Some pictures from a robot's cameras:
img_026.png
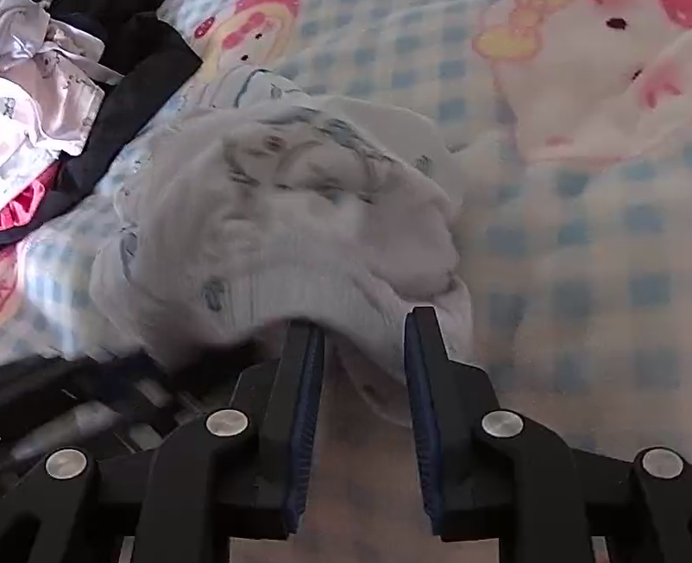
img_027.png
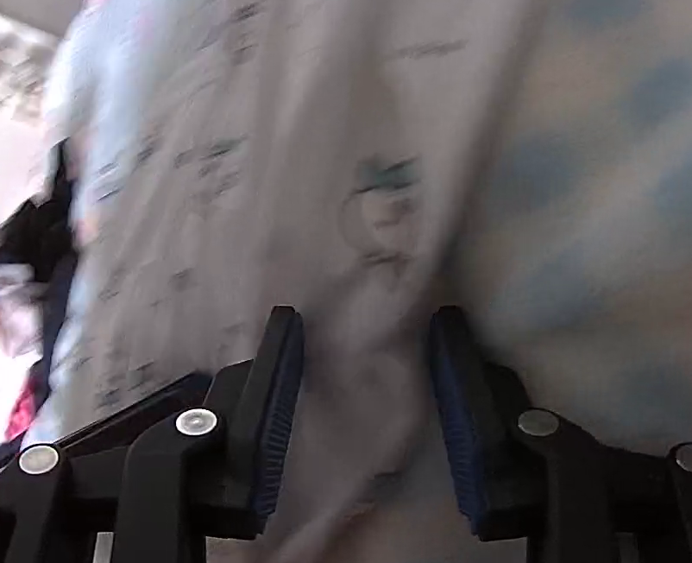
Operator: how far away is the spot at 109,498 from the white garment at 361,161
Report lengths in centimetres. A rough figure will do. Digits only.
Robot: 9
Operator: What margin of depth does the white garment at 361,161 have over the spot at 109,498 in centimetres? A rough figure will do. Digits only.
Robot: 6
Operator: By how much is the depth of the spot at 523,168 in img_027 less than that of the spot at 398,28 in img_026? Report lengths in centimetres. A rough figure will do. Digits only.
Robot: 22
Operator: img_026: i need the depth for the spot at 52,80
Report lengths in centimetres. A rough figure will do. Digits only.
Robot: 42
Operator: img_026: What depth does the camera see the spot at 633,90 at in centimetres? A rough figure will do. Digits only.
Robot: 21
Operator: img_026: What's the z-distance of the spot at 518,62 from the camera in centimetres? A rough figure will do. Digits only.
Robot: 25
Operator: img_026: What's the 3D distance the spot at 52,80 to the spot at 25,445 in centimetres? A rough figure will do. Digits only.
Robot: 42
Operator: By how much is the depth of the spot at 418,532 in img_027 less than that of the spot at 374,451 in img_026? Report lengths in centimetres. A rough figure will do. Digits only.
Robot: 10
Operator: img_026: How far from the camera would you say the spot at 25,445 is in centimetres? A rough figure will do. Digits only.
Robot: 11
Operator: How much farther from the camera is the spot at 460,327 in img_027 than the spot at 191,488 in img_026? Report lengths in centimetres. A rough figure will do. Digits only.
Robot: 4
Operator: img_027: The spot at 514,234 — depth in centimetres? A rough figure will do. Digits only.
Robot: 10
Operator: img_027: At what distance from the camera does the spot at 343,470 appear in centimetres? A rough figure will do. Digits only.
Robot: 12
